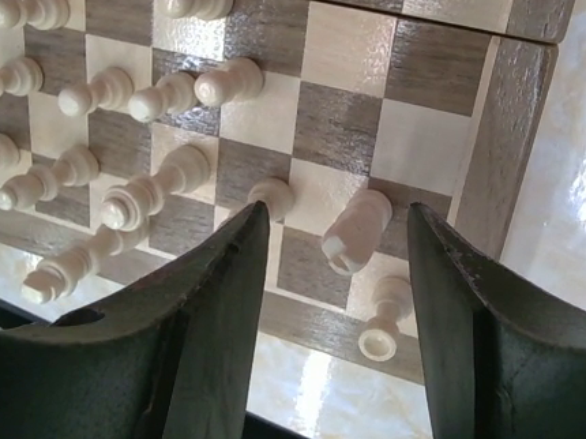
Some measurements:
On which side, left or right, of the fingers is the pale pawn at column 76, row 167? Format: JSON
=> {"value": "left"}
Would moving the gripper 20 mm in its pointing direction leave it still before the pale pawn at column 76, row 167? Format: JSON
=> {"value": true}
